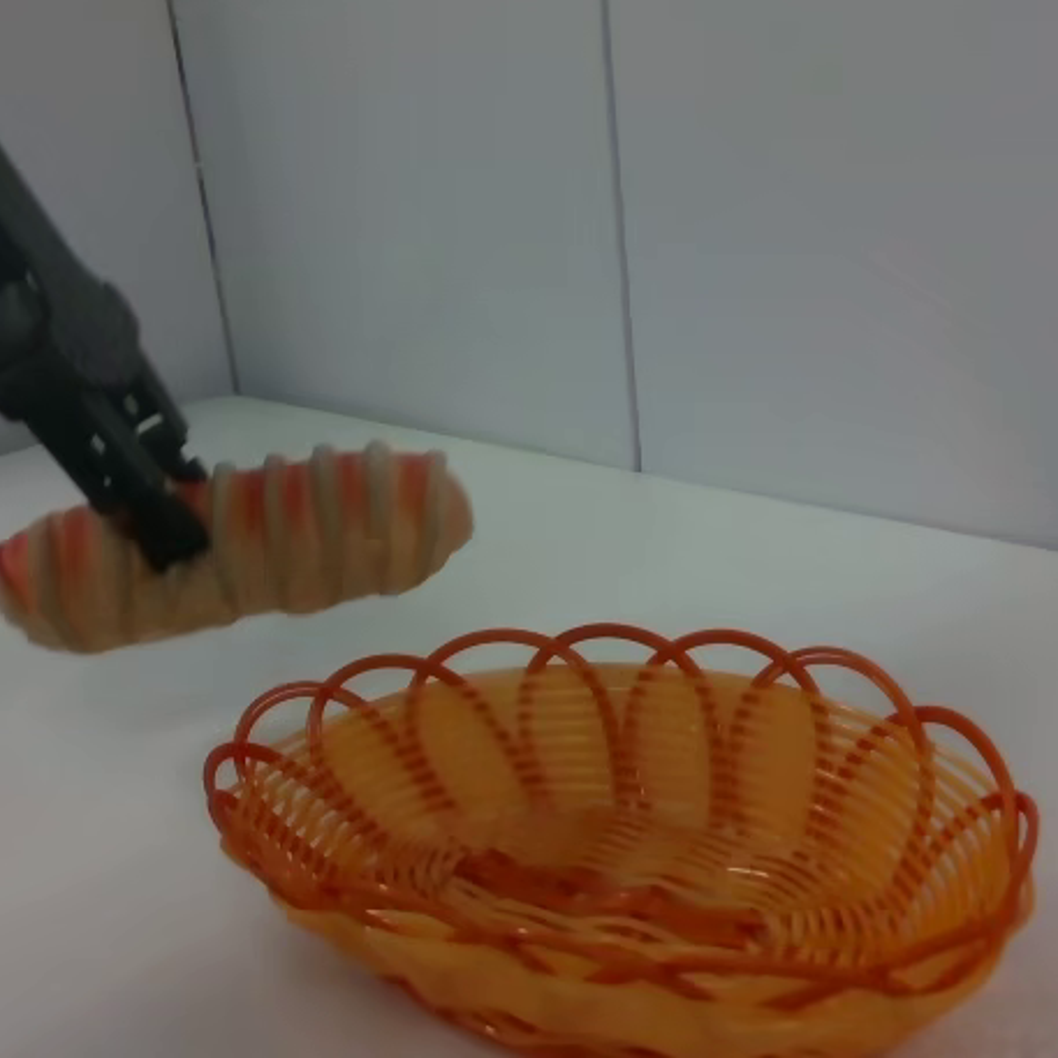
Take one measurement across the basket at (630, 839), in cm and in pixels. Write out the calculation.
Real size ≈ 17.0 cm
Edges: (221, 841), (1036, 841)
Size in pixels = 1036 − 221 = 815 px
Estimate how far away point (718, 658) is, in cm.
47.9
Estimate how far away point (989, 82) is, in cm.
49.4
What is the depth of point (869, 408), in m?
0.576
